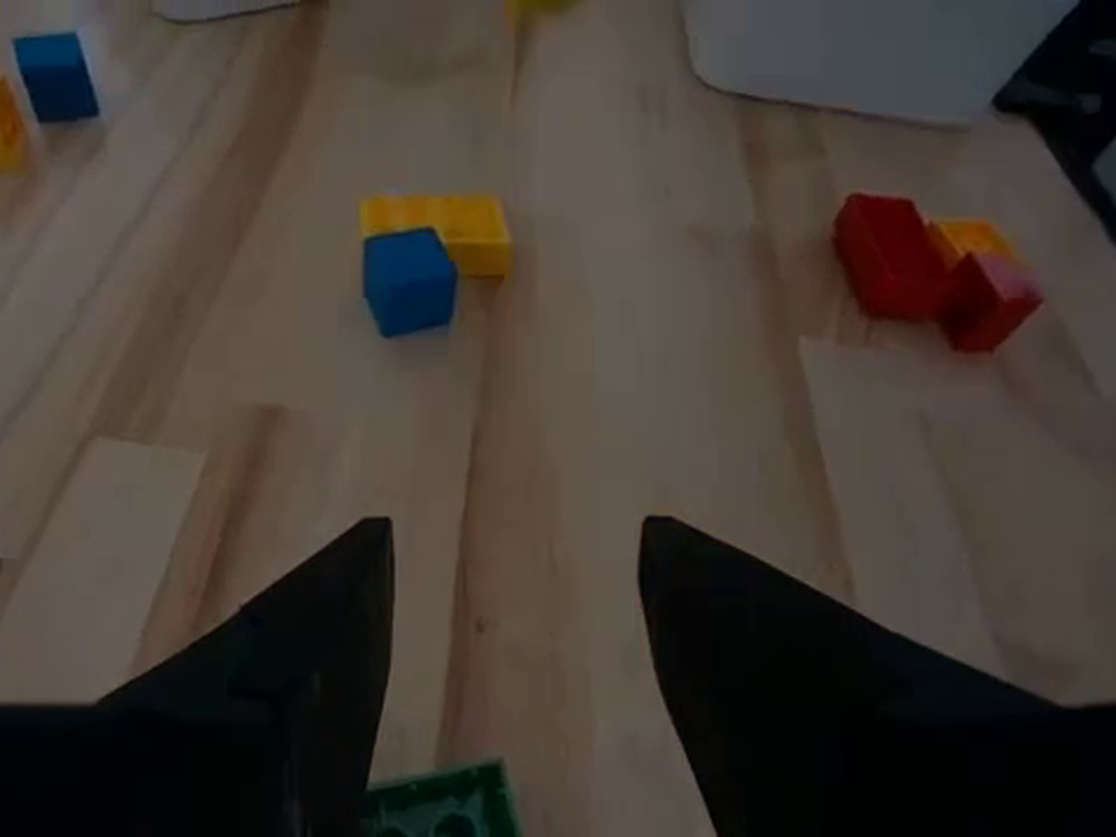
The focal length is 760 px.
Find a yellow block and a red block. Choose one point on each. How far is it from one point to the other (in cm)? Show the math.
Yellow block: at (963, 235), depth: about 35.3 cm
Red block: at (884, 247), depth: about 34.2 cm
Gap in the image plane: about 4.5 cm
Depth gap = 35.3 - 34.2 = 1.1 cm
Straight-line distance = sqrt(gap in the image plane^2 + depth gap^2) = sqrt(4.5^2 + 1.1^2) = 4.6 cm
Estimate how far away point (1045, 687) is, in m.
0.25
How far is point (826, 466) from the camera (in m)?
0.29
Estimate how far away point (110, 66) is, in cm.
41.4
